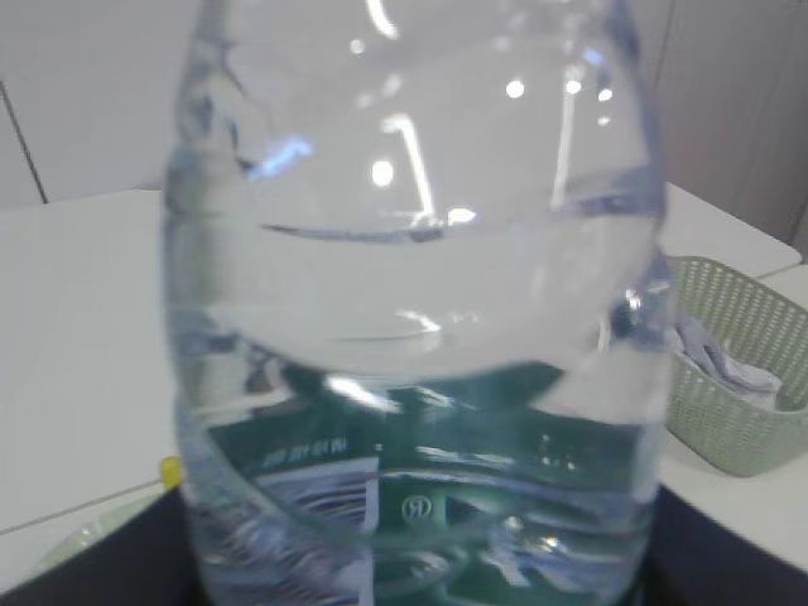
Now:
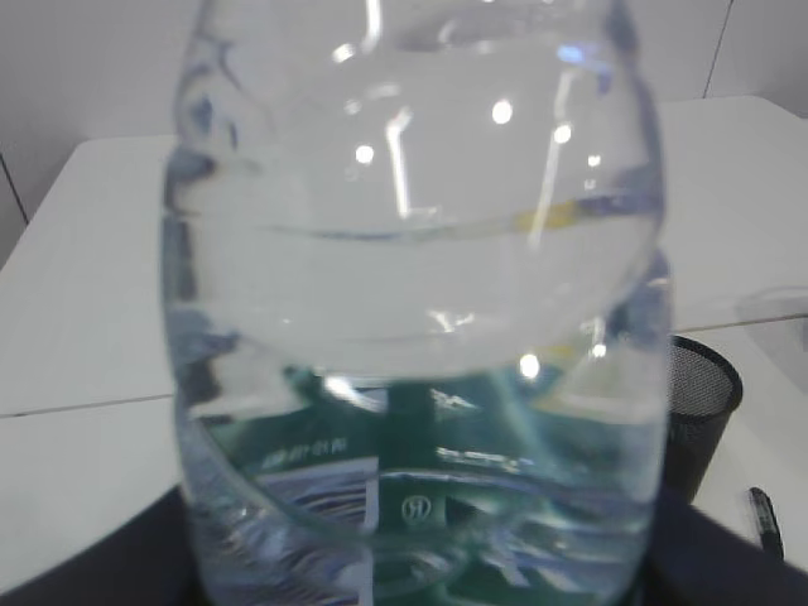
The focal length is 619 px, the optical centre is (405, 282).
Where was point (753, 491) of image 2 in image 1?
hidden
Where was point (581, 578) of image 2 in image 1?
on the gripper
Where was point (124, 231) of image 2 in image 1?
out of view
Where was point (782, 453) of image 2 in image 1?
hidden
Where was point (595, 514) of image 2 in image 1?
on the gripper
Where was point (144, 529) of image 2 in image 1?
on the gripper
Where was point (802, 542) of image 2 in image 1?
hidden
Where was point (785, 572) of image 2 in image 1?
on the gripper
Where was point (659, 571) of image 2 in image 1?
on the gripper
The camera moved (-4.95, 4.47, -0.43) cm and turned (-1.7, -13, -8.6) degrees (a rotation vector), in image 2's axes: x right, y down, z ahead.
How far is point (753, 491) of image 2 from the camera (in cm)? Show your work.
Match in image 1: hidden, so can't triangulate
Estimated depth: about 46.5 cm
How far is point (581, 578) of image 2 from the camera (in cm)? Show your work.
Match in image 1: it moves with the camera, so can't triangulate
Estimated depth: about 9.3 cm
